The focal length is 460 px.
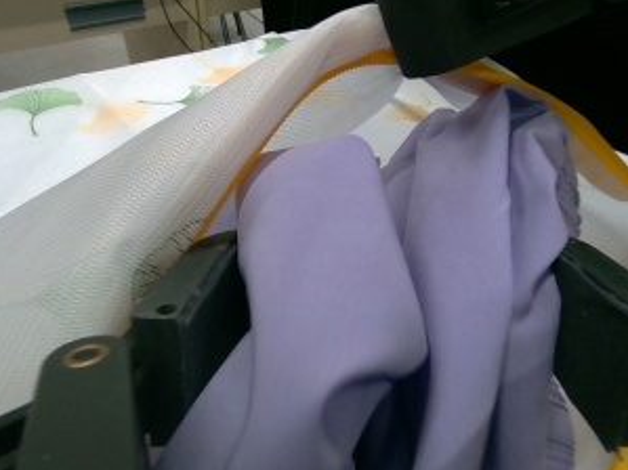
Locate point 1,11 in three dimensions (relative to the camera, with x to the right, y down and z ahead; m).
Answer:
(-0.746, -0.535, 1.120)

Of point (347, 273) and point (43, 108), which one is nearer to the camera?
point (347, 273)

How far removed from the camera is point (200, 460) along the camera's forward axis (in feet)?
0.21

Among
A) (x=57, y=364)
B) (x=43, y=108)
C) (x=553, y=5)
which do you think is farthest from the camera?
(x=43, y=108)

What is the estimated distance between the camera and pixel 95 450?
0.05m

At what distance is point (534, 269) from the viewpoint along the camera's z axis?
7.6 cm

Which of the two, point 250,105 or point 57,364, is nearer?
point 57,364

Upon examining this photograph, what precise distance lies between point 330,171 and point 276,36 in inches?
16.51

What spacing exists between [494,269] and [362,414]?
0.03m

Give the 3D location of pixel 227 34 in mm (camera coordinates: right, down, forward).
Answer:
(-303, -712, 1628)

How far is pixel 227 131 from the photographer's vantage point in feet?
0.33

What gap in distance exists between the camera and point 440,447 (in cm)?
6.4

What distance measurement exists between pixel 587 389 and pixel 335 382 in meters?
0.04

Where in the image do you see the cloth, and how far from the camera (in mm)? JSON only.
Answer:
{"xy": [395, 298], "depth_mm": 68}

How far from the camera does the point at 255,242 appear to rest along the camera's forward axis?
78 millimetres

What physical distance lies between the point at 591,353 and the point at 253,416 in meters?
0.05

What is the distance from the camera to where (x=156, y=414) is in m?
0.07

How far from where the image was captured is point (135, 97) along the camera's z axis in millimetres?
342
